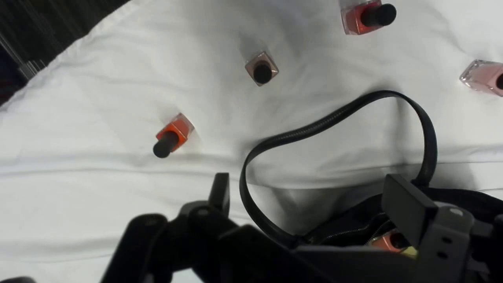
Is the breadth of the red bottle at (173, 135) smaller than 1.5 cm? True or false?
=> False.
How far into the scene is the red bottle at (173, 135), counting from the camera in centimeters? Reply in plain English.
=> Measured from the camera, the red bottle at (173, 135) is 31.5 cm away.
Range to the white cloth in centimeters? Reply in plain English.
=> From where the picture was taken, the white cloth is about 33.2 cm away.
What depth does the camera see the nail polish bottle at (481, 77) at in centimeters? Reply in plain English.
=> The nail polish bottle at (481, 77) appears at a camera distance of 31.6 cm.
